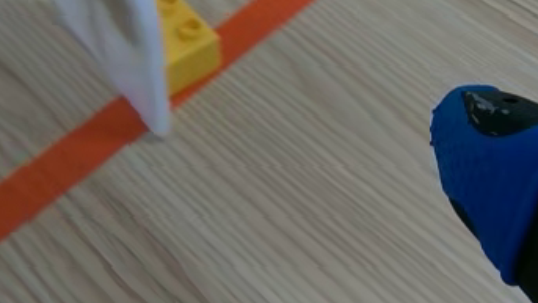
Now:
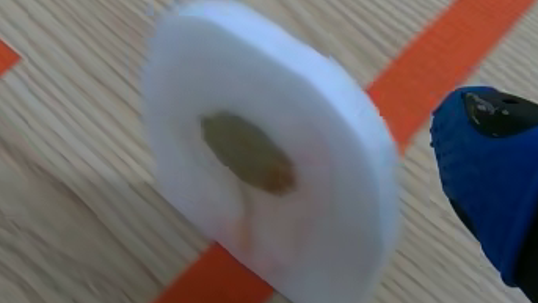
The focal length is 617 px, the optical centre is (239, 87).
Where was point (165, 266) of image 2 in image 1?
[71, 119]
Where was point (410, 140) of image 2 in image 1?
[247, 51]
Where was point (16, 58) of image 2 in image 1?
out of view
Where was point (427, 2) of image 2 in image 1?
out of view
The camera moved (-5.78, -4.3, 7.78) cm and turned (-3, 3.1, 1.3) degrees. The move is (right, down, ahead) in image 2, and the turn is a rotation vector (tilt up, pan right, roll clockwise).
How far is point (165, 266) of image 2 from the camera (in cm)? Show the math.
Match in image 1: (71, 119)
Lens distortion: small
Corrected for the turn = (71, 119) rotated by (3, -3.1, -1.3) degrees = (35, 91)
Disparity in y = 91 − 266 = -175 px
Pixels from centre = 91 − 87 = 4 px
Depth = (focal length × move down − pixels from centre × move ahead) ÷ disparity = (617 × (-4.3) − 4 × 7.78) ÷ (-175) = (-2653.1 − 31.12) ÷ (-175) = -2684.22 ÷ (-175) = 15.3 cm
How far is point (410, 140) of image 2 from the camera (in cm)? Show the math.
Match in image 1: (247, 51)
Lens distortion: small
Corrected for the turn = (247, 51) rotated by (3, -3.1, -1.3) degrees = (212, 19)
Disparity in x = 212 − 410 = -198 px
Pixels from centre = 212 − 239 = -27 px
Depth = (focal length × move right − pixels from centre × move ahead) ÷ disparity = (617 × (-5.78) − (-27) × 7.78) ÷ (-198) = (-3566.26 − (-210.06)) ÷ (-198) = -3356.2 ÷ (-198) = 17.0 cm
